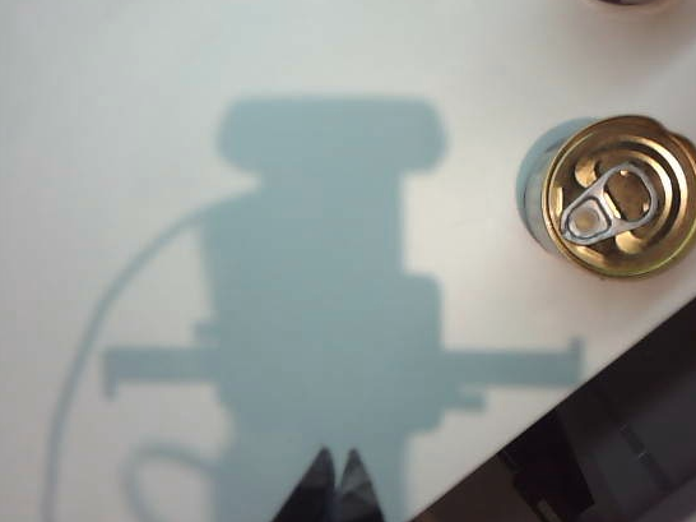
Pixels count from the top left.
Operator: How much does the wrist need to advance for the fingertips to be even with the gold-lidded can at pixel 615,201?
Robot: ~0.112 m
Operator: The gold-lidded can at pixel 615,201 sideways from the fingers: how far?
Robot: Right 0.082 m
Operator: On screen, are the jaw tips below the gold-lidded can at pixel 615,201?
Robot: Yes
